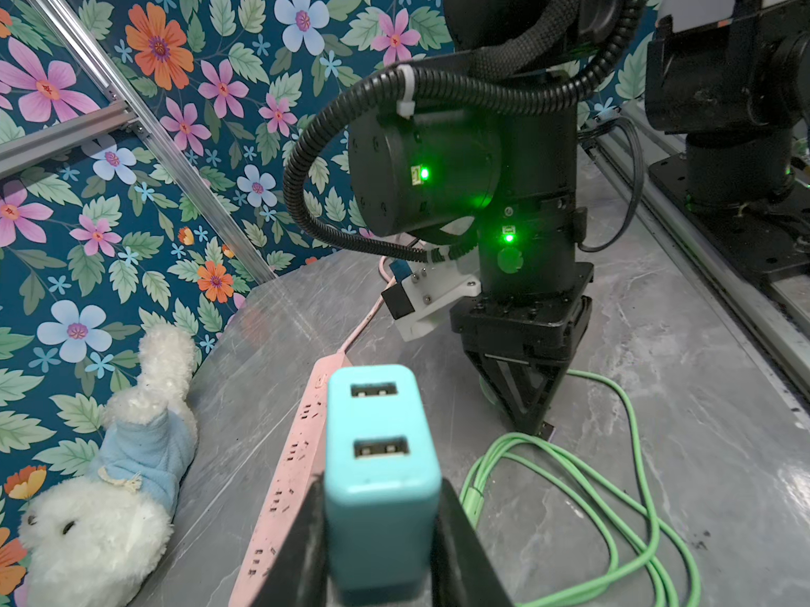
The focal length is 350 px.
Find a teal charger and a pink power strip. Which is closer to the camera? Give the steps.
Teal charger: at (381, 464), depth ~ 7.5 cm
Pink power strip: at (301, 462), depth ~ 32.7 cm
Depths: 7.5 < 32.7
Closer to the camera: teal charger
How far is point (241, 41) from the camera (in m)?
0.584
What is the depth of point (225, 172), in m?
0.720
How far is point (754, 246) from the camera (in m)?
0.274
